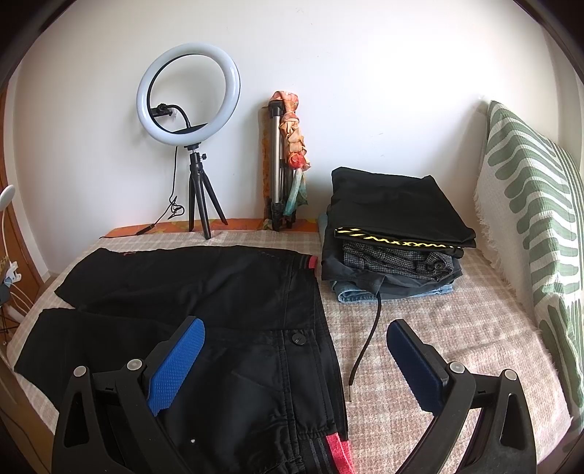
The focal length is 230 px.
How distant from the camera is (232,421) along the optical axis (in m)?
0.17

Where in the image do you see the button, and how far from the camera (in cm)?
(299, 340), 26.2 cm

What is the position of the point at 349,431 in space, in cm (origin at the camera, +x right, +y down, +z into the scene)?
(5.6, 18.1, 17.3)

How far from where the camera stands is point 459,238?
289mm

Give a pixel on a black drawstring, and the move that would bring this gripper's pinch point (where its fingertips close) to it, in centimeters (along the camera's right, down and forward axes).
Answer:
(365, 346), offset (8.8, 7.9, 12.7)

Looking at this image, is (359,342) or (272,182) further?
(272,182)

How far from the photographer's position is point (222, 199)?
0.59 metres

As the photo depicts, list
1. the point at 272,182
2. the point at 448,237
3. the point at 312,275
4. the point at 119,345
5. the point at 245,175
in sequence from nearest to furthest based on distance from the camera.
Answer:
the point at 119,345, the point at 448,237, the point at 312,275, the point at 272,182, the point at 245,175

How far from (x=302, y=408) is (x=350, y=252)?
0.768 ft

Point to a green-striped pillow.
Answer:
[530,218]

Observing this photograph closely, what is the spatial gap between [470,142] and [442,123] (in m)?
0.11

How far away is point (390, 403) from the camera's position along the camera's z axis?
194 millimetres

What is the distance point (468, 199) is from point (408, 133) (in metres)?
0.28

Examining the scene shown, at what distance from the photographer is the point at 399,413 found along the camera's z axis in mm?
182

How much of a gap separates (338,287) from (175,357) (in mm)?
283

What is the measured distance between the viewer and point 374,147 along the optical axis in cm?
48.1

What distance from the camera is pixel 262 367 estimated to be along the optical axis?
0.22 m

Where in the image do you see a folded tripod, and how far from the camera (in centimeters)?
(276, 163), 45.2 centimeters

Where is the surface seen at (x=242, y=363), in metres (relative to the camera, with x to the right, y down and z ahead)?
(-0.056, 0.120, 0.223)

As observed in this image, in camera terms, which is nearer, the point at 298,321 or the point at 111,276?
the point at 298,321

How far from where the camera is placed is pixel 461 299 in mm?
316
